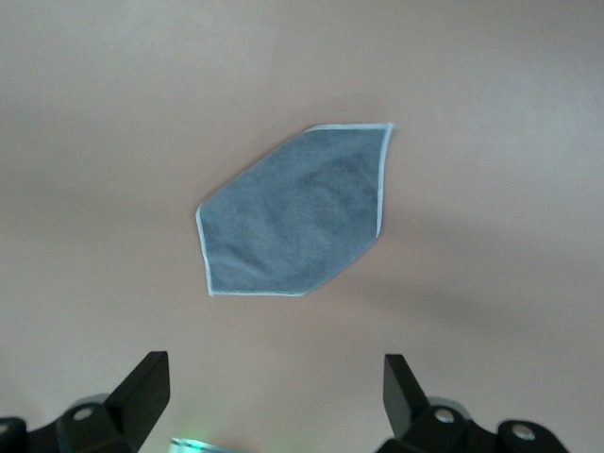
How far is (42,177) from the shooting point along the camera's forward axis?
478 mm

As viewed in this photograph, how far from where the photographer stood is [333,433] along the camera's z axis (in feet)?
1.94

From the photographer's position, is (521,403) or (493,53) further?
(521,403)

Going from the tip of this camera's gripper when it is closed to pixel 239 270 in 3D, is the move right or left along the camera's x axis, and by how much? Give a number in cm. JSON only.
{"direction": "left", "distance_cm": 8.0}

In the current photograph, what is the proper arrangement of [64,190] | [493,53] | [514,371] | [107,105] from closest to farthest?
[493,53]
[107,105]
[64,190]
[514,371]

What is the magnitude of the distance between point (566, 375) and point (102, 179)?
0.72 meters

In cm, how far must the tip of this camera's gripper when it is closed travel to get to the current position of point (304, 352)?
40.3

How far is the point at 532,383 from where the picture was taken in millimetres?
551

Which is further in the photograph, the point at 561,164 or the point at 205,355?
the point at 205,355

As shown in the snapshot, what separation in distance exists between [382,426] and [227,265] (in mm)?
362

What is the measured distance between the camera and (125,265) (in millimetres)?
512

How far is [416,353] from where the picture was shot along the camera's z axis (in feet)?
1.77

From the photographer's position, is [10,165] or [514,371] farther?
[514,371]

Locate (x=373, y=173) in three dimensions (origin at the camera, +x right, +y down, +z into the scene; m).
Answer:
(0.087, -0.070, 0.464)

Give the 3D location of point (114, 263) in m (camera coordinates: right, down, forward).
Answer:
(-0.267, 0.050, 0.512)

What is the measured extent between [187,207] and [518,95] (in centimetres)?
43.6

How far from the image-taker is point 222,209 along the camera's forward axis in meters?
0.48

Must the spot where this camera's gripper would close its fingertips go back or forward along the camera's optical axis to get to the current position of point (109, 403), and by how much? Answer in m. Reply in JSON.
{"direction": "back", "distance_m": 0.049}

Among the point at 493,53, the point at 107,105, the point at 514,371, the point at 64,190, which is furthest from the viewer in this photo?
the point at 514,371

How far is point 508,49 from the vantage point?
42.0 centimetres

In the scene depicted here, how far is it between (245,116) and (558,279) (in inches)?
18.72

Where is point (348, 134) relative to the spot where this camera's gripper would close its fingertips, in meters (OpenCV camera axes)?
(0.065, -0.175, 0.286)

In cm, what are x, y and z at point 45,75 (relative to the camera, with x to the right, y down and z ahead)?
(-31.4, -18.5, 44.0)

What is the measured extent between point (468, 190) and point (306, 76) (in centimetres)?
25.0

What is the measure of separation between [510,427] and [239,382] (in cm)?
52.8

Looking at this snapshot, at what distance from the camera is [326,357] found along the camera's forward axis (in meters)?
0.55

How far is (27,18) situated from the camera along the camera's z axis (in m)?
0.42
